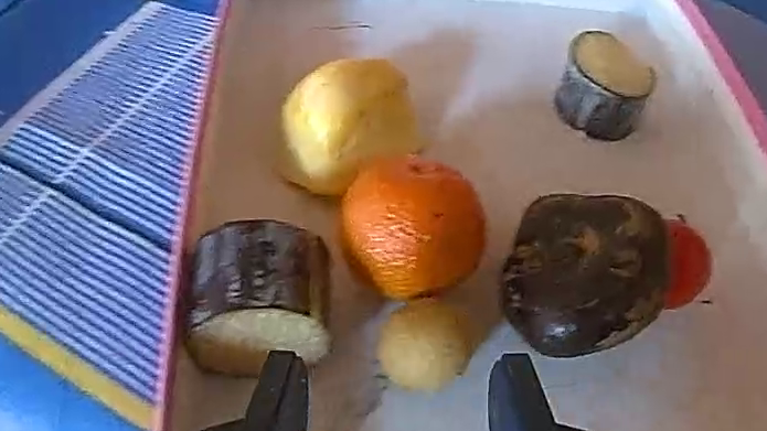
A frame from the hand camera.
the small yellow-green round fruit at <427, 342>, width 2.3 centimeters.
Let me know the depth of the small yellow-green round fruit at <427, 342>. 15.8 centimeters.
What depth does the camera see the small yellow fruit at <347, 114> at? 19.6 centimeters.
